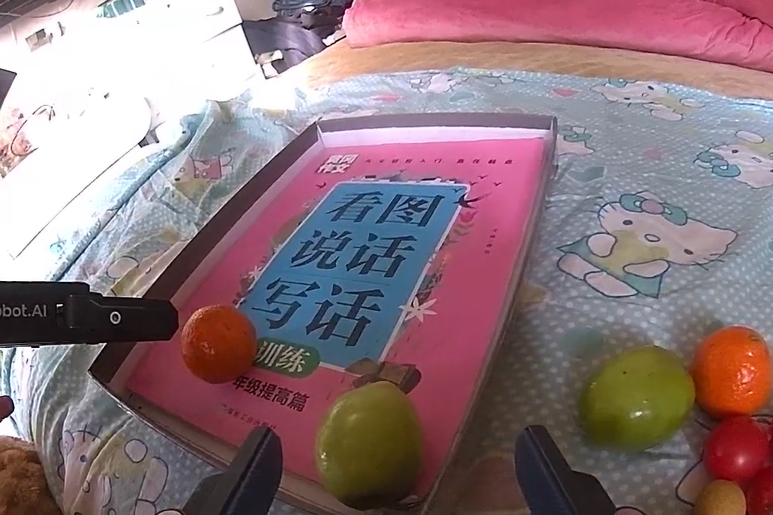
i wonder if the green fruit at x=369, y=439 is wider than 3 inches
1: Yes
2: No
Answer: 2
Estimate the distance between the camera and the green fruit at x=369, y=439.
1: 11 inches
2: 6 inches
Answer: 2
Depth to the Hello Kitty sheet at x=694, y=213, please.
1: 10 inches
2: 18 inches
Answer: 1
